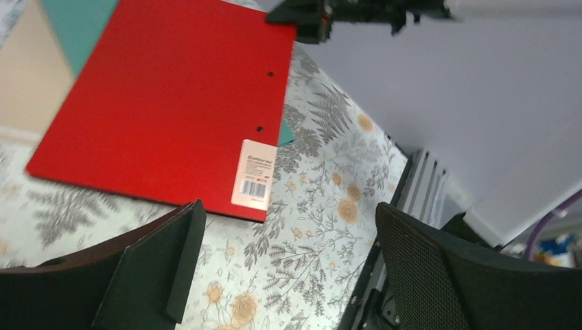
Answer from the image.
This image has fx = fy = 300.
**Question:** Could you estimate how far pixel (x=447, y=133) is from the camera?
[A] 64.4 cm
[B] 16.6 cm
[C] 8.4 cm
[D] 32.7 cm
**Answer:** [A] 64.4 cm

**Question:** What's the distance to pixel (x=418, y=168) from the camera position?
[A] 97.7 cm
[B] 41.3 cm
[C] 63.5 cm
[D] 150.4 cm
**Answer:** [C] 63.5 cm

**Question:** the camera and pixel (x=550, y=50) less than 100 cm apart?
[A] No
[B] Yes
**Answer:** [B] Yes

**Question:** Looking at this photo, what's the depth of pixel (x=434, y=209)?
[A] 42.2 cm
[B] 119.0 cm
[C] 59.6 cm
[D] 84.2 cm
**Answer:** [C] 59.6 cm

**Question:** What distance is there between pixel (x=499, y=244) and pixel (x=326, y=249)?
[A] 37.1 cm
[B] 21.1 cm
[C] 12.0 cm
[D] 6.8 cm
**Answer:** [B] 21.1 cm

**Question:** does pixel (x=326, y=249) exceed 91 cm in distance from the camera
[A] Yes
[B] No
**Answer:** [B] No

